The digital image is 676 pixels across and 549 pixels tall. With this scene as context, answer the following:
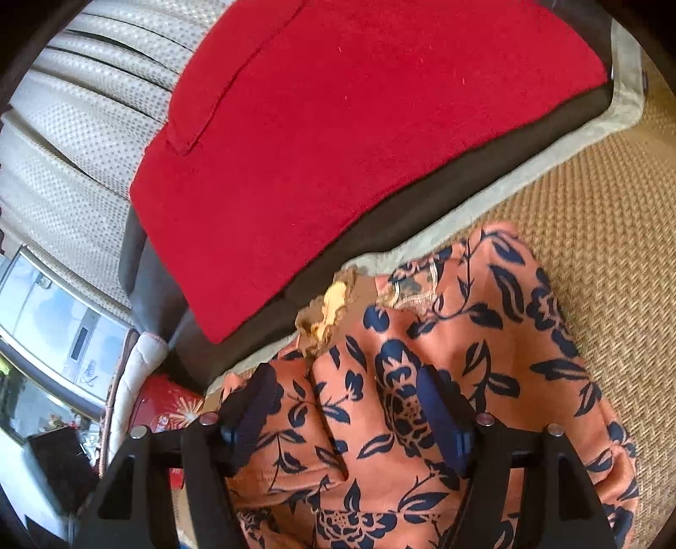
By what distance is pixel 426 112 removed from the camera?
0.736 ft

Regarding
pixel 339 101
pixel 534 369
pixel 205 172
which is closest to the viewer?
pixel 534 369

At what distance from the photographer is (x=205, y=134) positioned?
356mm

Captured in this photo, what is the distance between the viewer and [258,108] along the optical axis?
0.297 metres

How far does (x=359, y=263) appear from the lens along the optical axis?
34.0cm

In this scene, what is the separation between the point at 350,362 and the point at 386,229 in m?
0.178

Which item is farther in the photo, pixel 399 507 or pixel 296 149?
pixel 296 149

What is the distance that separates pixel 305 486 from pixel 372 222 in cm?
29.5

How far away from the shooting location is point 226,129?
1.098 ft

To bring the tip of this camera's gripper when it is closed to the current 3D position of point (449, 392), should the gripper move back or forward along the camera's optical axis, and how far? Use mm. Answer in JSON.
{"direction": "back", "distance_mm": 42}

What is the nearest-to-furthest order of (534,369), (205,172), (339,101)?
1. (534,369)
2. (339,101)
3. (205,172)

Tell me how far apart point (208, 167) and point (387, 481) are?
0.507 meters

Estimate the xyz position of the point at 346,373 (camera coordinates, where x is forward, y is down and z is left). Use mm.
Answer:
(227, 70, -4)

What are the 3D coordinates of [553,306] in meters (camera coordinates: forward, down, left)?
(0.120, 0.006, -0.130)

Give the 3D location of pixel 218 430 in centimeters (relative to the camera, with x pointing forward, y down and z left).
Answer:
(6.8, 4.3, 3.9)

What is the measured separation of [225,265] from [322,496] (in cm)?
41.0

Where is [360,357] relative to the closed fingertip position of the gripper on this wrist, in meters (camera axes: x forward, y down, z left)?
(0.082, 0.014, -0.015)

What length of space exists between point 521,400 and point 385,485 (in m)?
0.108

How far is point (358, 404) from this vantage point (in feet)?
0.674

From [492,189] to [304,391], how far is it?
288mm

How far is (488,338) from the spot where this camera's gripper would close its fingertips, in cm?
9.8

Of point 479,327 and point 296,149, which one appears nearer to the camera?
point 479,327

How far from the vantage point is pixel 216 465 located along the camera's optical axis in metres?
0.056

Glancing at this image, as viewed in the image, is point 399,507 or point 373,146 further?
point 373,146

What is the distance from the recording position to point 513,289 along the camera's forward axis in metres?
0.142

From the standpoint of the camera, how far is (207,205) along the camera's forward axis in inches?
16.26

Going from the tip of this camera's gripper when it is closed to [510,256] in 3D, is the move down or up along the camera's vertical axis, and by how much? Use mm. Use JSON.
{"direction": "up", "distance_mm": 64}
